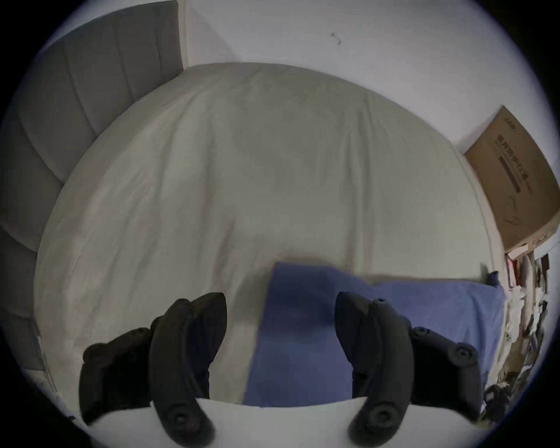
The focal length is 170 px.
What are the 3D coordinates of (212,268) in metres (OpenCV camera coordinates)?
(-0.053, 0.034, 0.121)

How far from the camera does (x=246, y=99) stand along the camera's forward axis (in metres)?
0.235

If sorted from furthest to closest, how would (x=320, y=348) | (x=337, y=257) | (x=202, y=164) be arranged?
1. (x=202, y=164)
2. (x=337, y=257)
3. (x=320, y=348)

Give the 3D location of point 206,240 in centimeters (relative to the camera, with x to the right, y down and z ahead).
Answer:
(-6.1, 1.3, 12.9)

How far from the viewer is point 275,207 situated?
0.150 metres

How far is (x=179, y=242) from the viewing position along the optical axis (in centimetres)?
12.5

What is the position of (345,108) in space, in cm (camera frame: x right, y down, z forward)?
(13.6, -24.2, 27.2)

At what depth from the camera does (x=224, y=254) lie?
0.127m

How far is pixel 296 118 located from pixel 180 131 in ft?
0.565

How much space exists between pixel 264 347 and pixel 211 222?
0.110 metres

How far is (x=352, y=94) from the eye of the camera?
1.088 feet

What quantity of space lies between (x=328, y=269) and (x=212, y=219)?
0.108 meters

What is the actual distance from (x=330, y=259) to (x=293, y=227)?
0.138 ft

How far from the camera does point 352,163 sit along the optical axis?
19.3 cm

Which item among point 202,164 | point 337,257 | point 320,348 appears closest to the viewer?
point 320,348

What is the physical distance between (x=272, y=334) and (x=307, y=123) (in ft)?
0.868

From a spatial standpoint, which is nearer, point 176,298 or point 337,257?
point 176,298

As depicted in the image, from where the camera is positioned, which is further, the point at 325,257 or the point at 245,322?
the point at 325,257

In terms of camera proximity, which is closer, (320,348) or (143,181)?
(320,348)

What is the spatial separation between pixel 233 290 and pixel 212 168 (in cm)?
12.3

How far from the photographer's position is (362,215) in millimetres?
160

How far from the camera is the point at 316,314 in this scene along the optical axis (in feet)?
0.380

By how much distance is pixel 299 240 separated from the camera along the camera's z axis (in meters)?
0.140
